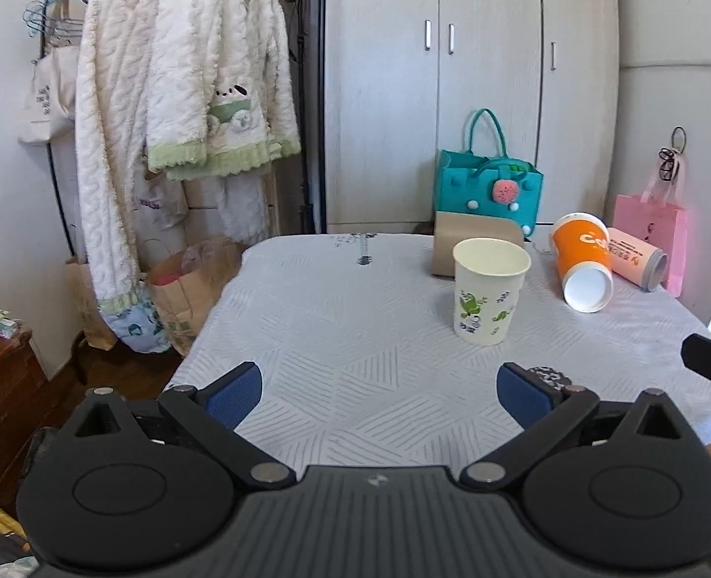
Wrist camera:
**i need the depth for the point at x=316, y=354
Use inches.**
12.0 inches

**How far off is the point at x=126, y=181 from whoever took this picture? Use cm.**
72.0 centimeters

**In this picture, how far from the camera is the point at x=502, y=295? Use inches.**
10.9 inches

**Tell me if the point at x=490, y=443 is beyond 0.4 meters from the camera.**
No

